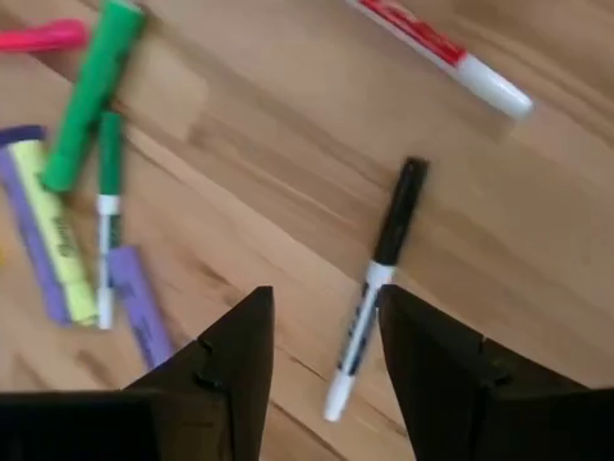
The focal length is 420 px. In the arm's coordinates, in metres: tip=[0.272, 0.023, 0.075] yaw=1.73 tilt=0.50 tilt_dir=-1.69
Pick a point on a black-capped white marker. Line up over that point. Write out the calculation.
Black-capped white marker: pixel (376, 274)
Where the gripper would land: (403, 235)
Gap right in the picture ~ -0.011 m
Gap up in the picture ~ -0.018 m
Picture right, in the arm's axes = (cos(yaw), sin(yaw)) = (cos(1.73), sin(1.73)) = (-0.159, 0.987)
Picture up, in the arm's axes = (-sin(yaw), cos(yaw)) = (-0.987, -0.159)
Move = gap right * picture right + gap up * picture up = -0.011 * (-0.159, 0.987) + (-0.018) * (-0.987, -0.159) = (0.020, -0.008) m
New position = tip + move = (0.272, 0.023) + (0.020, -0.008) = (0.292, 0.015) m
Length of the move = sqrt(0.020**2 + (-0.008)**2) = 0.022 m
Lined up before the move (within 0.02 m)? 0.022 >= 0.02, so no
